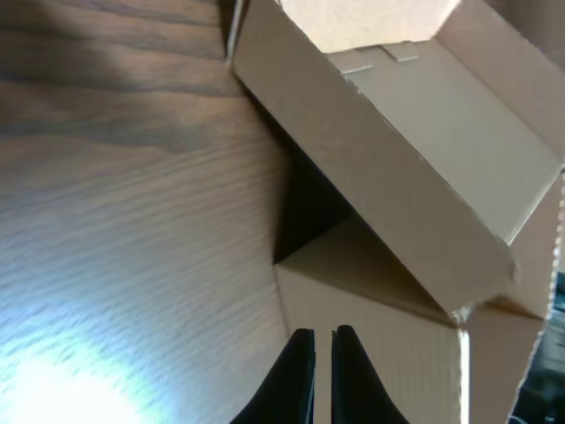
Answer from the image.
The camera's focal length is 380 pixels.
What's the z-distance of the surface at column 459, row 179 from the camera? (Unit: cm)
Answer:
Around 18.6 cm.
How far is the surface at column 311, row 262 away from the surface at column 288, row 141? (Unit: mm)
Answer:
Around 63 mm.
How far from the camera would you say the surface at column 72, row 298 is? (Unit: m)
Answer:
Around 0.137 m.
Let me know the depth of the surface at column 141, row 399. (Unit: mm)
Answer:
Around 161 mm.
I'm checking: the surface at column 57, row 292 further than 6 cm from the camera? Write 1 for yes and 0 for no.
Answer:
1
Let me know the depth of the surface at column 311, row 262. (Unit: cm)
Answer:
Around 19.7 cm.
